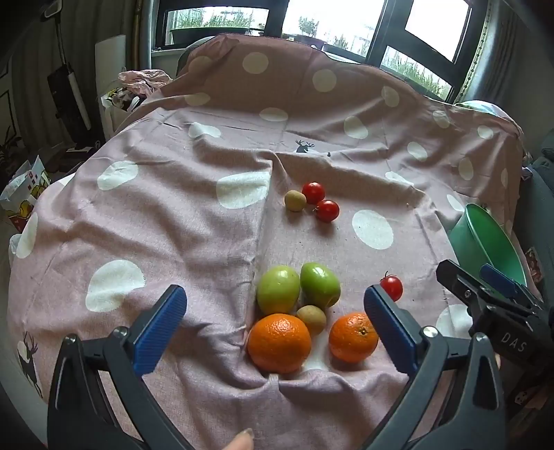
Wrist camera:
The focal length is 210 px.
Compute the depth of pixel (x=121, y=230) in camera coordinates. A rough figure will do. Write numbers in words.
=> Nineteen centimetres.
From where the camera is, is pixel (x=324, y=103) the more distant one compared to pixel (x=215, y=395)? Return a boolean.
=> True
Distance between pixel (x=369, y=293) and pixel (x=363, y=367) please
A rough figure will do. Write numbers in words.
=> Eleven centimetres.
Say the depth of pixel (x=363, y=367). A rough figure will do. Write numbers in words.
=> Fifteen centimetres.
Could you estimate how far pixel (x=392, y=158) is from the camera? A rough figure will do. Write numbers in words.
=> Forty-three centimetres.
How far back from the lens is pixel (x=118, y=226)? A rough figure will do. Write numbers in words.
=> Nineteen centimetres.
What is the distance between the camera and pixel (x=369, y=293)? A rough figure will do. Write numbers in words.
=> Ten centimetres.
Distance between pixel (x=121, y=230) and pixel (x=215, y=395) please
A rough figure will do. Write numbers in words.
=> Nineteen centimetres.
